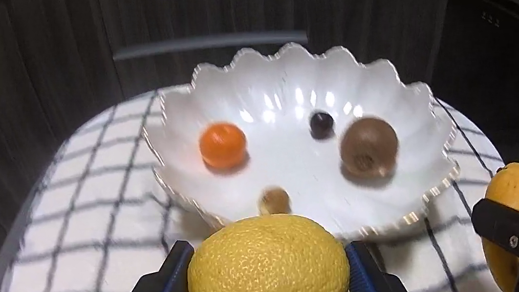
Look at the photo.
Query: If a gradient fades the image to black at its bottom edge, which of the small brown fruit at pixel (x=275, y=201) or the kiwi at pixel (x=370, y=146) would be dimmed more?
Result: the small brown fruit
Query: Which direction, left or right, must x grow across the image so that the kiwi at pixel (x=370, y=146) gets a smaller x than the tangerine at pixel (x=222, y=146)?
Result: left
Query: In a list sorted by increasing x-coordinate, would an object exactly at the image centre come after or before the checked cloth at pixel (x=87, y=189)?
Result: after
Query: If you moved straight from the lens to each object at the same pace, which trip, to the tangerine at pixel (x=222, y=146) or the yellow lemon at pixel (x=268, y=284), would be quicker?
Result: the yellow lemon
Query: If you rotated the image a half turn, which side of the kiwi at pixel (x=370, y=146) would the small brown fruit at pixel (x=275, y=201) be on, right or left?
Result: right
Query: A vertical partition drawn in the image halfway between the dark fruit at pixel (x=321, y=124) and the tangerine at pixel (x=222, y=146) splits the picture in two. Which part holds the tangerine at pixel (x=222, y=146): left or right?
Result: left
